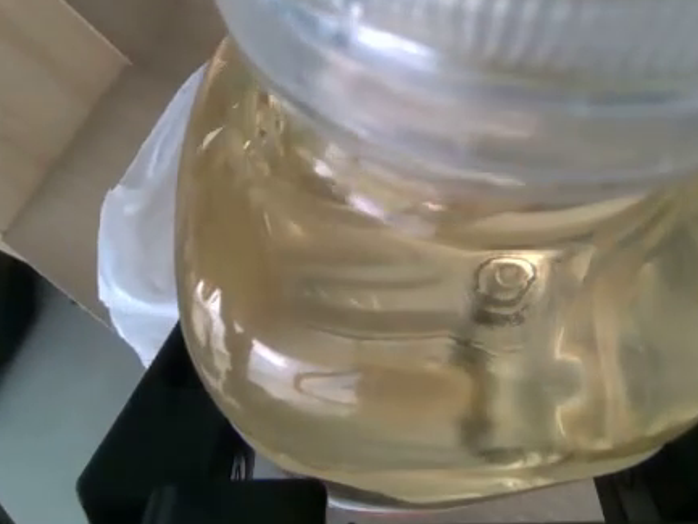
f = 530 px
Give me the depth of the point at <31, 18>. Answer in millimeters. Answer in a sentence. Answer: The depth of the point at <31, 18> is 728 mm.
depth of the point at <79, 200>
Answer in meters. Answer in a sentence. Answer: In camera coordinates, the point at <79, 200> has a depth of 0.747 m.
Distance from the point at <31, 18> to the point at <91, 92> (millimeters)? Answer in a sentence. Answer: The segment joining the point at <91, 92> and the point at <31, 18> has a length of 125 mm.
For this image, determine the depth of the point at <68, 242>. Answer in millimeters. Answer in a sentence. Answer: The point at <68, 242> is at a depth of 714 mm.
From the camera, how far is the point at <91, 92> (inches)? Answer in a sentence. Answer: From the viewpoint of this photo, the point at <91, 92> is 32.3 in away.
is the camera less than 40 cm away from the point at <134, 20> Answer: no
